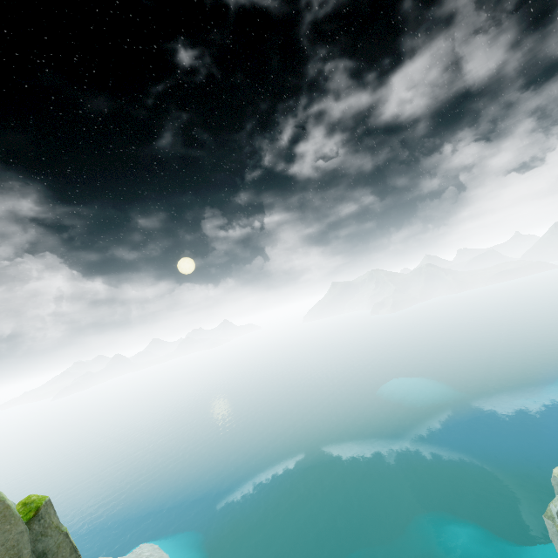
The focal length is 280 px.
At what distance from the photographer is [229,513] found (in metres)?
64.0

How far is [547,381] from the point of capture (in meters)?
75.5

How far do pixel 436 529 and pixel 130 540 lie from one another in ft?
228

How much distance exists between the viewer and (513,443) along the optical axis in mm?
59344

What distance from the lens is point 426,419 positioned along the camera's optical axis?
254 ft

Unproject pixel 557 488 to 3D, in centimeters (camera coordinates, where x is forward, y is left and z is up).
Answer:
(3194, -3189, -2400)

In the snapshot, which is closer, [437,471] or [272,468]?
[437,471]

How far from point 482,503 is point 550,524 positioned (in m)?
23.7

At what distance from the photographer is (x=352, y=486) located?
6269cm

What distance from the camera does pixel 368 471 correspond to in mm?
67062

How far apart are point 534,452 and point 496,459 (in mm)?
6697

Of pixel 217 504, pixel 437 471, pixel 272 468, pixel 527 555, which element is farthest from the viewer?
pixel 272 468

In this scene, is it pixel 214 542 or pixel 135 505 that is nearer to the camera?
pixel 214 542

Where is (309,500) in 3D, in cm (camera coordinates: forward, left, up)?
(6325, -702, -5011)

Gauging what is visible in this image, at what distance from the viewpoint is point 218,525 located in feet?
197

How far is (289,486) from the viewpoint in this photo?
7000cm

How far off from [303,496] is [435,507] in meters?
29.9

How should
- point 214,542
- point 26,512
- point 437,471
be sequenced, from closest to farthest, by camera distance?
1. point 26,512
2. point 214,542
3. point 437,471

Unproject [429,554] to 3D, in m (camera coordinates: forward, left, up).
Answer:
(38.75, -20.89, -38.21)

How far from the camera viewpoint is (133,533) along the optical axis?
69125 mm

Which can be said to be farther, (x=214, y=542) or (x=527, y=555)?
(x=214, y=542)

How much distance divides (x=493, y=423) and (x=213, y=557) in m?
68.6

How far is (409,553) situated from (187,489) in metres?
61.8
